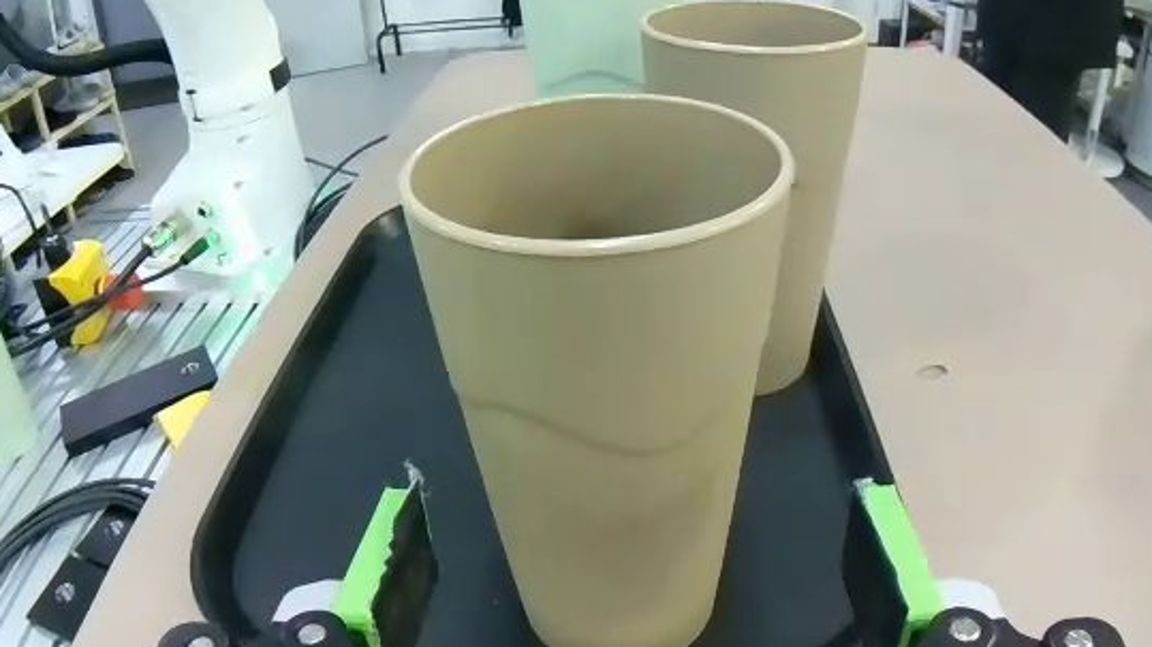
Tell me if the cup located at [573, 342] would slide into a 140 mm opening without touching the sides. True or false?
true
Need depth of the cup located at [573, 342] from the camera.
roughly 144 mm
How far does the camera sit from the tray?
roughly 339 mm
